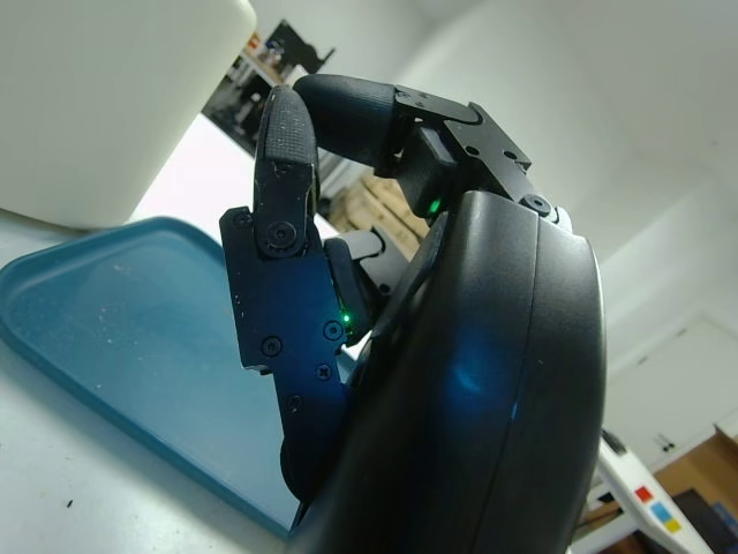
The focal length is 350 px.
nearest to cam (the spot at column 318, row 462|the spot at column 135, row 428) ... spot at column 318, row 462
the spot at column 129, row 247 depth estimate (mm) ... 227
less depth (the spot at column 61, row 137 vs the spot at column 130, row 248) ... spot at column 61, row 137
distance between the spot at column 318, row 462 and the spot at column 106, row 197 (mm) ... 206
